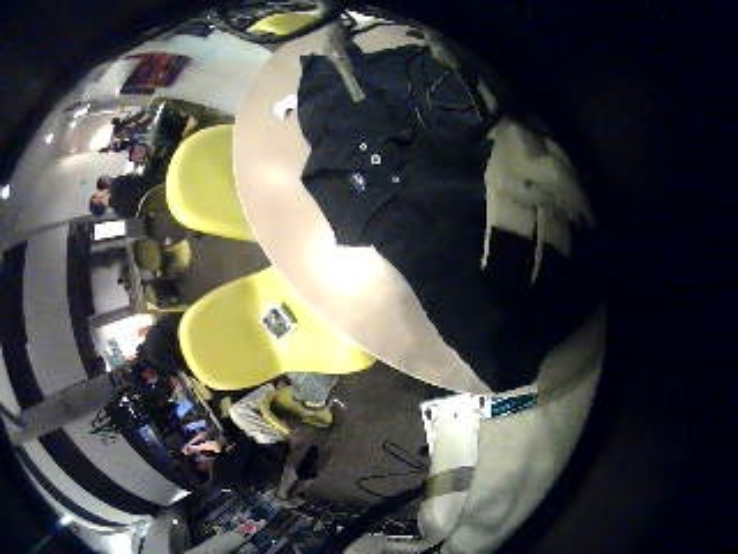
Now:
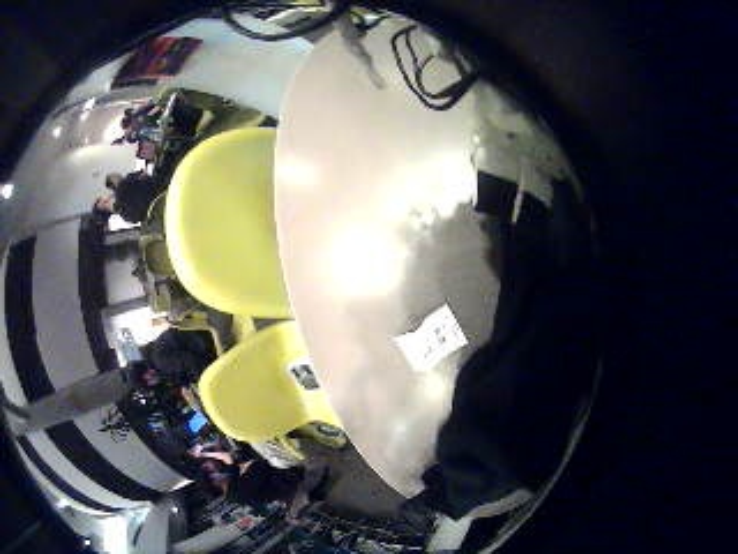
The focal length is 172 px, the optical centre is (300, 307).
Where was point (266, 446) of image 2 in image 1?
[248, 419]
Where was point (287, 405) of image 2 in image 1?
[263, 353]
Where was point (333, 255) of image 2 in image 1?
[256, 158]
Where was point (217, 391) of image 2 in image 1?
[195, 335]
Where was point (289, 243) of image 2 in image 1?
[239, 163]
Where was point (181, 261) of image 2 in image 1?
[177, 199]
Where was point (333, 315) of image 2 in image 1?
[258, 183]
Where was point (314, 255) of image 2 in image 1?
[250, 162]
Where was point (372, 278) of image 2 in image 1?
[271, 158]
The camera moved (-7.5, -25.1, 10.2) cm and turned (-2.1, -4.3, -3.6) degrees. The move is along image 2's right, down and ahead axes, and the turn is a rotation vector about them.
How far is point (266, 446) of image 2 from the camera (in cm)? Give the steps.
Same point in image 1: (248, 419)
Lens distortion: too large to triangulate
Depth ≈ 101.0 cm
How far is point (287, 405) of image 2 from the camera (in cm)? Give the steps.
Same point in image 1: (263, 353)
Lens distortion: too large to triangulate
Depth ≈ 70.5 cm
